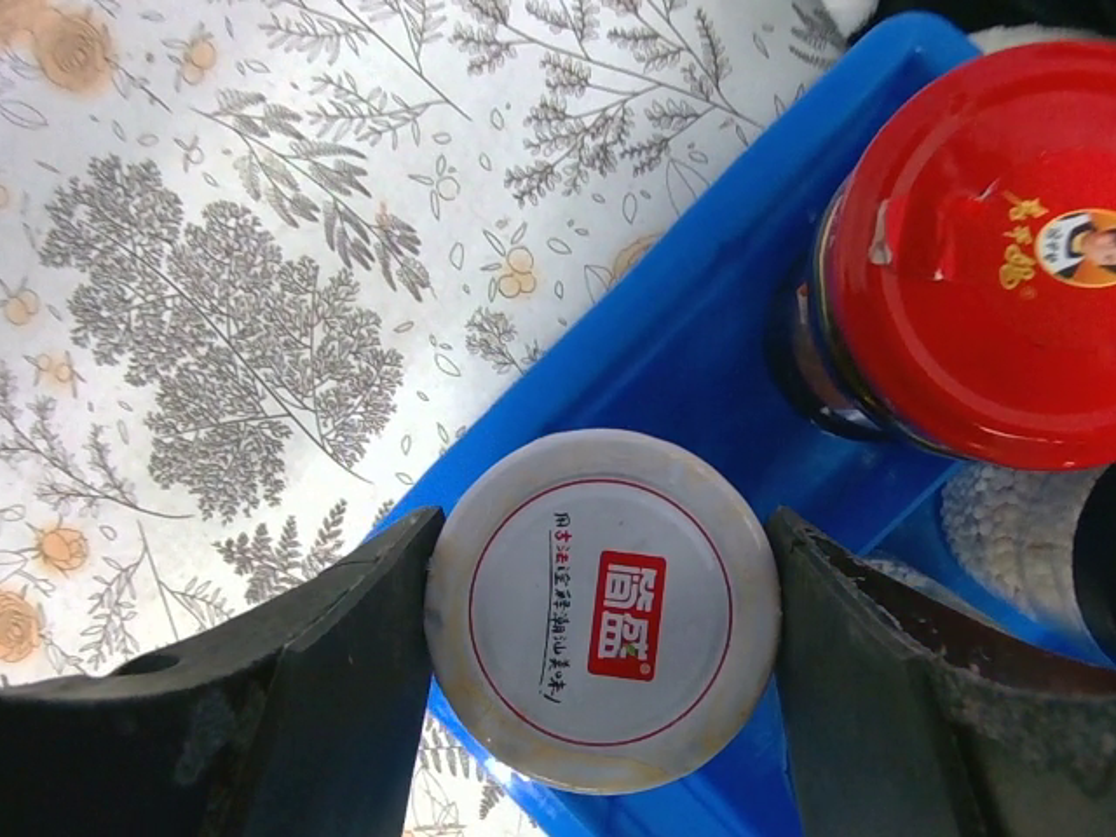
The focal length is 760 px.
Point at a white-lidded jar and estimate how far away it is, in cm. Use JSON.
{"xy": [602, 588], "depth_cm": 12.6}
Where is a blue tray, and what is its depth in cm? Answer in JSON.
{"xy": [710, 265], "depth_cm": 17.9}
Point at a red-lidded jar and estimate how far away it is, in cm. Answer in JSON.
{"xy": [1038, 297], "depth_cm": 11.2}
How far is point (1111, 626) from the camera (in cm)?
15.0
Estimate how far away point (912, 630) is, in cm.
8.4
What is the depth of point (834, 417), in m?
0.215
